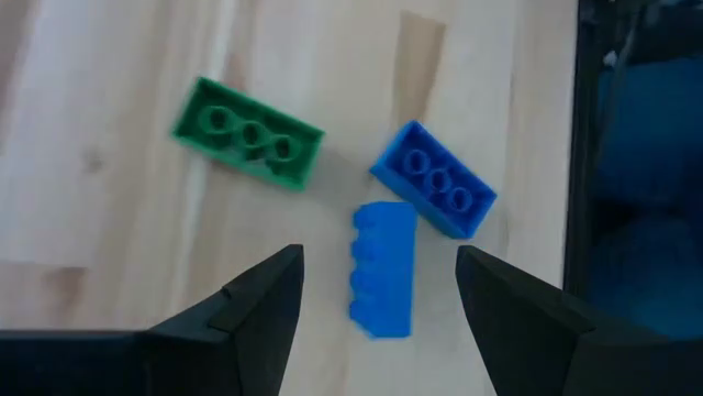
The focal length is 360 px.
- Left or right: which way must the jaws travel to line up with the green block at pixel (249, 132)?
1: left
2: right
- 1
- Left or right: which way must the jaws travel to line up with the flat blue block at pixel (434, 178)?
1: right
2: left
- 1
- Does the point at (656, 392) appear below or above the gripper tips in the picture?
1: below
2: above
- 1
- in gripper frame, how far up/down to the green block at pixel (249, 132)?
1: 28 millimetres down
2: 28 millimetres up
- 2
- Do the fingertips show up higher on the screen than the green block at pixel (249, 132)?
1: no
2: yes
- 1
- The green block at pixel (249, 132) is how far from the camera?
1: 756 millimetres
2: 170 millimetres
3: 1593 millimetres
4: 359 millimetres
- 2
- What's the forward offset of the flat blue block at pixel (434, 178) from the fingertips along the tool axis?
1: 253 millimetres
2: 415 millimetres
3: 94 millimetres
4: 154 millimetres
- 3
